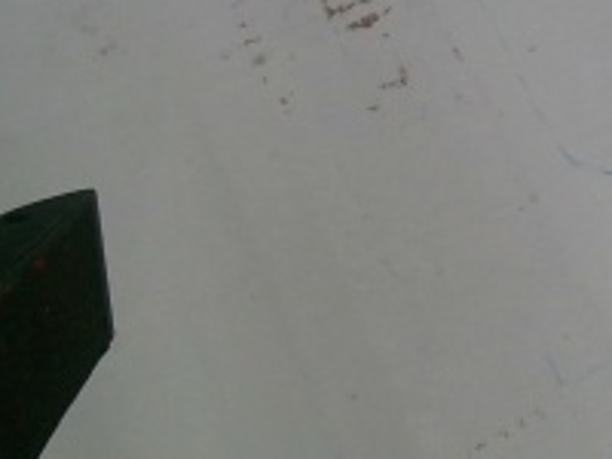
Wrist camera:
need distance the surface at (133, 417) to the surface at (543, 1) about 27.2 cm
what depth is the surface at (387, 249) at about 29.5 cm
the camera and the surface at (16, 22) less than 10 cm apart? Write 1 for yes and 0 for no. 0
